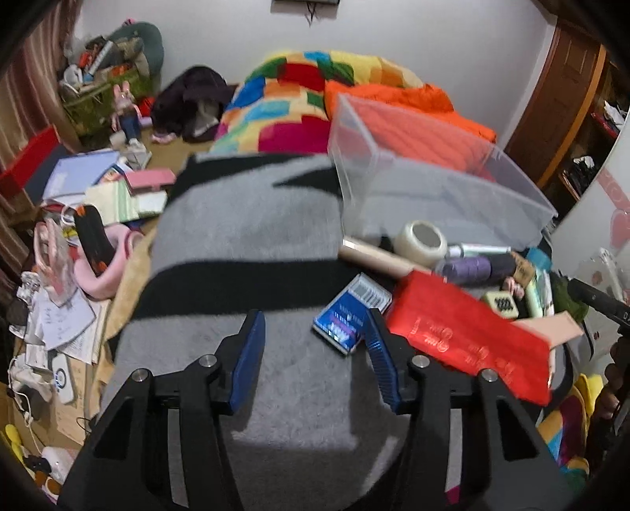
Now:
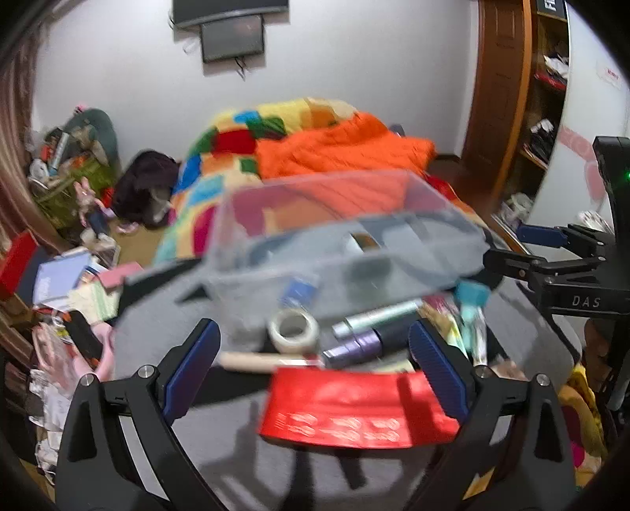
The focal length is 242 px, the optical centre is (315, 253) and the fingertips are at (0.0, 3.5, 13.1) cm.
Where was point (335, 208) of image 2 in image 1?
[420, 154]
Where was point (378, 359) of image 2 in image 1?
[480, 289]
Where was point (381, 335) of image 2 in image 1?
[492, 263]
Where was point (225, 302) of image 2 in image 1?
[358, 189]
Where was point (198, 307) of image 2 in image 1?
[302, 193]
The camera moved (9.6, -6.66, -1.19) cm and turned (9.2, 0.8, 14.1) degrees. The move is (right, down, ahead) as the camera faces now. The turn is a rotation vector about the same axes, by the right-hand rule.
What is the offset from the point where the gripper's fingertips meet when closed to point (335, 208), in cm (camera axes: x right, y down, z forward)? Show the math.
Same point in image 1: (420, 154)
Lens distortion: too large to triangulate
Depth ≈ 32.7 cm
Right of the camera = (x - centre x) · depth / focal length = (335 - 315) · 32.7 / 242 = 2.7 cm
Down from the camera = (y - centre y) · depth / focal length = (208 - 253) · 32.7 / 242 = -6.1 cm
Offset = (right, down, depth) - fingertips = (2.7, -6.1, 32.7) - (0.0, 3.5, 13.1) = (2.7, -9.6, 19.6) cm
Between the fingers? no
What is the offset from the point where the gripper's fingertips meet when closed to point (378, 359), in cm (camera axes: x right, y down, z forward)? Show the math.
Same point in image 1: (480, 289)
Lens distortion: too large to triangulate
Depth ≈ 18.5 cm
Right of the camera ≈ 5.3 cm
Down from the camera ≈ 8.9 cm
Offset = (right, down, depth) - fingertips = (5.3, 8.9, 18.5) - (0.0, 3.5, 13.1) = (5.3, 5.4, 5.4) cm
Between the fingers? no
